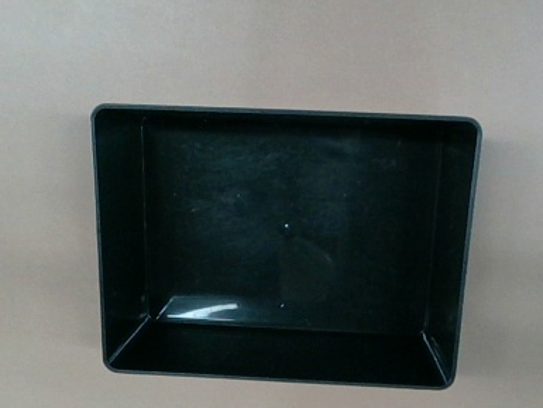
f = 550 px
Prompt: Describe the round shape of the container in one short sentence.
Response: The container isn't round; it is rectangular with slightly rounded corners.

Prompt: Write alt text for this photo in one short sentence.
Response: An empty black rectangular tray on a plain pinkish-beige surface, seen from above.

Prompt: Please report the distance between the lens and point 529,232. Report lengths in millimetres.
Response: 535 mm

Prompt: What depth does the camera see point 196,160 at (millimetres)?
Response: 557 mm

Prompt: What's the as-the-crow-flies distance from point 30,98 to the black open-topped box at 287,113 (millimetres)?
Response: 272 mm

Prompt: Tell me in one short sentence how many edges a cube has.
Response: A cube has 12 edges.

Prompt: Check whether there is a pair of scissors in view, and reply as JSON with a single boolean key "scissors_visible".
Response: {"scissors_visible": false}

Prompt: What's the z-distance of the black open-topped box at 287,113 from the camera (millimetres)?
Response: 479 mm

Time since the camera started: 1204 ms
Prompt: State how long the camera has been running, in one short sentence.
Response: The camera has been running for 1204 ms.

